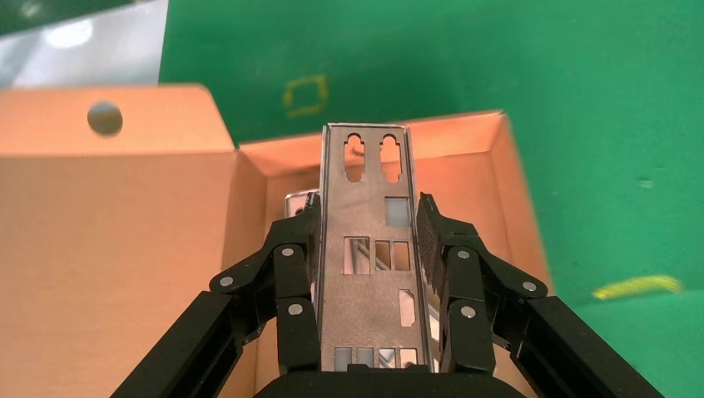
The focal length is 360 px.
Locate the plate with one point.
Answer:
[365,248]

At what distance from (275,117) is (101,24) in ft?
1.465

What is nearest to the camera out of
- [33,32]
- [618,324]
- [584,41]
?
[618,324]

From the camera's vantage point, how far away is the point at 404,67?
12.37 inches

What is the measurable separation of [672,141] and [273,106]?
310mm

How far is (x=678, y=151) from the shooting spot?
25.5cm

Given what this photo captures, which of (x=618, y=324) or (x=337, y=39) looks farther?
(x=337, y=39)

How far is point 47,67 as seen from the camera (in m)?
0.542

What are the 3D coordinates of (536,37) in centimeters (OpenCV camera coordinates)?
(15.7, -13.7, 30.7)

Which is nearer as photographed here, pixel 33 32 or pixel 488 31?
pixel 488 31

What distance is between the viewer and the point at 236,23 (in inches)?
14.44

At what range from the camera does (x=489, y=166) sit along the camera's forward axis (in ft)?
0.925

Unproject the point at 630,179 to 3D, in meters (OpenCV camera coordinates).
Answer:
(0.197, -0.014, 0.254)

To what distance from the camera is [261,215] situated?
306 mm

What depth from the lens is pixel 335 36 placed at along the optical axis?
338 mm

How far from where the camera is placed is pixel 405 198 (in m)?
0.180

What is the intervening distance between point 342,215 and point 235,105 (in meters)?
0.210
